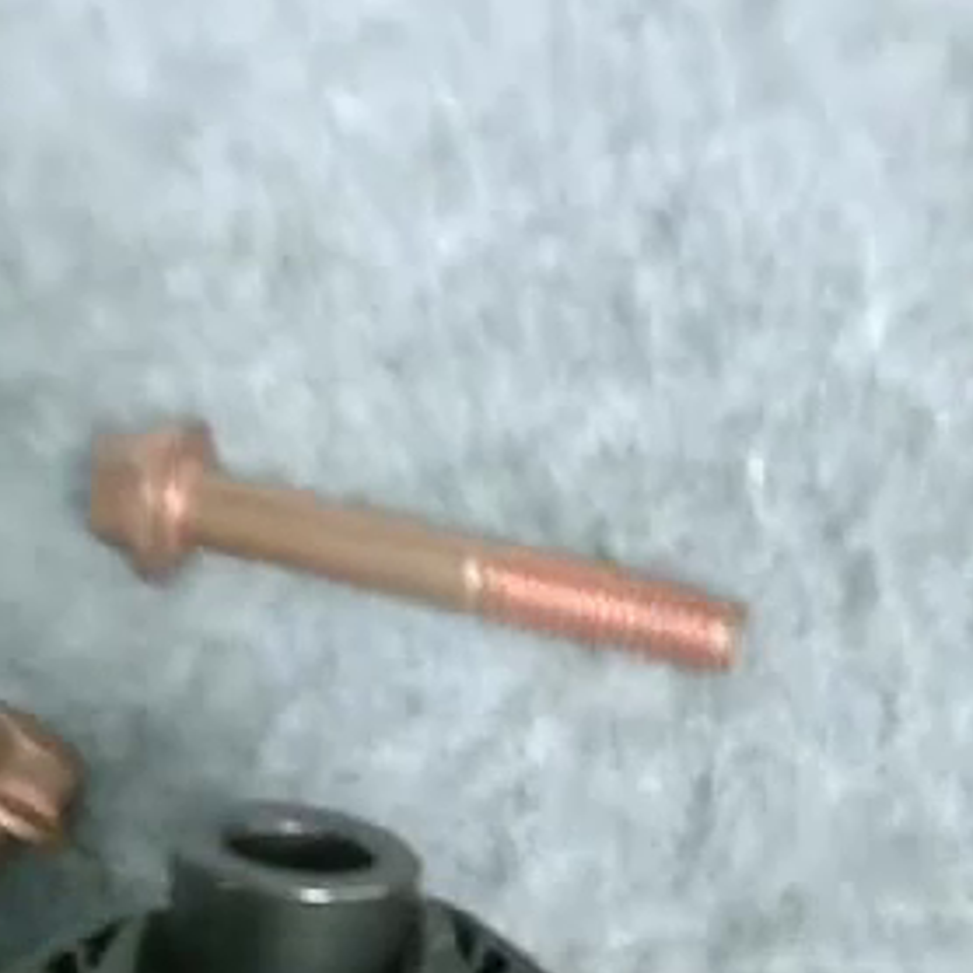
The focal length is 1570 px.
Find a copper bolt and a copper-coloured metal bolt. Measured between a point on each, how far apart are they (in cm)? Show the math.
Copper bolt: pixel (8, 771), depth ~ 17.3 cm
Copper-coloured metal bolt: pixel (162, 498), depth ~ 17.7 cm
Gap across the image ~ 3.5 cm
Depth gap = 17.7 - 17.3 = 0.4 cm
Straight-line distance = sqrt(gap across the image**2 + depth gap**2) = sqrt(3.5**2 + 0.4**2) = 3.5 cm
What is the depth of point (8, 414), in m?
0.201
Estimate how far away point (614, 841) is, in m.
0.169
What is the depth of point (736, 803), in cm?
16.7
